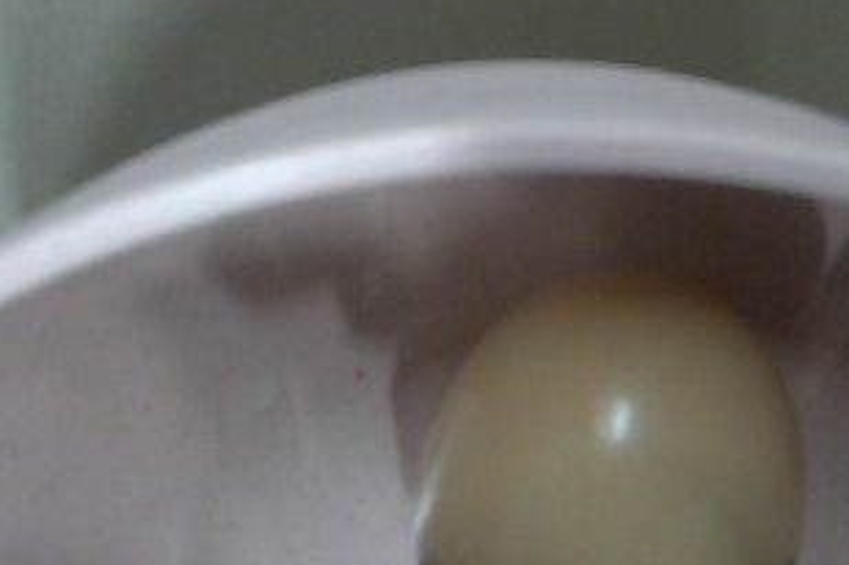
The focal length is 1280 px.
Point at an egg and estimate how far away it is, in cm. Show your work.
Pixel: (610, 500)
Edge pixels: (420, 511), (800, 511)
Span in the image = 800 - 420 = 380 px
Actual span ≈ 4.0 cm
Distance = focal length × actual span / span in the image = 1280 × 4.0 / 380 = 13.5 cm
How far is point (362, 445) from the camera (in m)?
0.163
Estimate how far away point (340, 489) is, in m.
0.165
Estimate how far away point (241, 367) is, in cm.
15.5
